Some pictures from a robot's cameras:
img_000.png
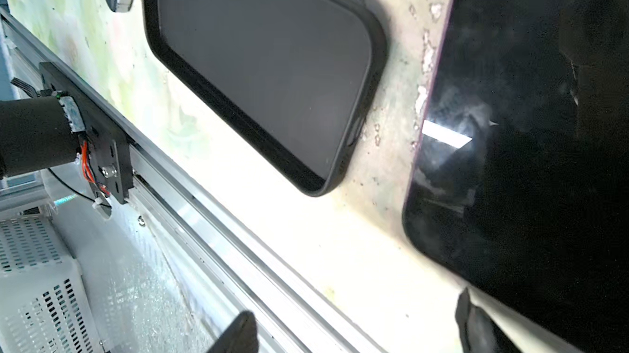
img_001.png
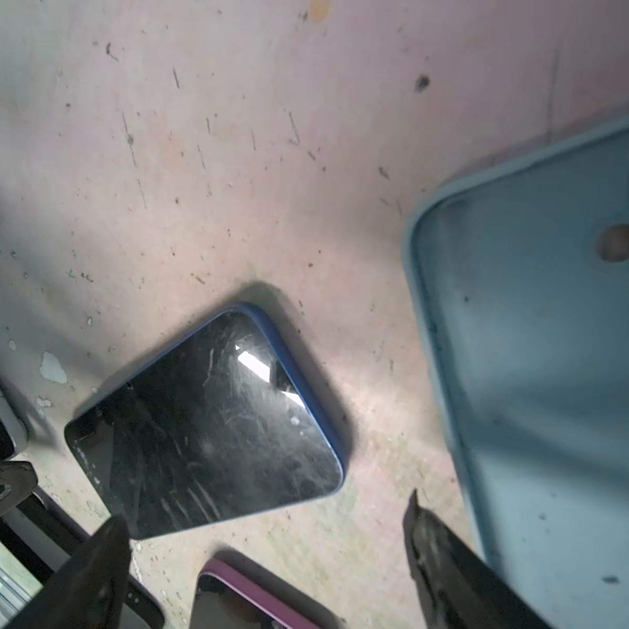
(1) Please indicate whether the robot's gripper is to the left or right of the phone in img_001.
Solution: right
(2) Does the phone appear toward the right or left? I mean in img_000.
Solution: right
